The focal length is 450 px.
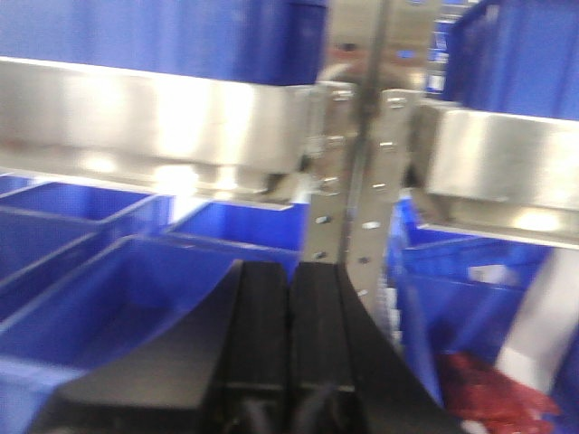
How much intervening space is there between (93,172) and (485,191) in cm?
35.1

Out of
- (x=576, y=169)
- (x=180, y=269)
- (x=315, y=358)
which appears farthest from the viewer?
(x=180, y=269)

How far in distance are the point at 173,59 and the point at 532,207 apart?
36.4cm

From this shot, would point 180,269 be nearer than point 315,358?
No

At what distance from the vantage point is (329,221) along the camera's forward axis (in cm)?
53.5

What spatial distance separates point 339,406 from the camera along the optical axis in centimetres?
7.1

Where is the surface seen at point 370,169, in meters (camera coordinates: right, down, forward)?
(0.103, -0.031, 0.503)

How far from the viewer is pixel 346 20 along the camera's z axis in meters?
0.45

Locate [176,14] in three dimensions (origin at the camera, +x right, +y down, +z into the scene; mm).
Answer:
(-100, -179, 440)

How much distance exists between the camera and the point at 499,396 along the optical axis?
0.88 meters

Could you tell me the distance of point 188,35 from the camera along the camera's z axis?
44.5 centimetres

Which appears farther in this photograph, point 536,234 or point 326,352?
point 536,234

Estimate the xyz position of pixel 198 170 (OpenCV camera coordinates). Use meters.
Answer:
(-0.073, -0.024, 0.404)

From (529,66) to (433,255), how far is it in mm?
583

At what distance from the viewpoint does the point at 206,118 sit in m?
0.38

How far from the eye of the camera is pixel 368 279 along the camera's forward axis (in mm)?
576

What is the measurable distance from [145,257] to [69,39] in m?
0.66

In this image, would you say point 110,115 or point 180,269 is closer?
point 110,115

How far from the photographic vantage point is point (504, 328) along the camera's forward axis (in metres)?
0.98

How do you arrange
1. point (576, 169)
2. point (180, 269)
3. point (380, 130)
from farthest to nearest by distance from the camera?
1. point (180, 269)
2. point (380, 130)
3. point (576, 169)

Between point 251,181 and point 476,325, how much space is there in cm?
81.6

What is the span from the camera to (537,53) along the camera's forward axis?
0.54 meters

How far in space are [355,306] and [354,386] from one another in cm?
2.8
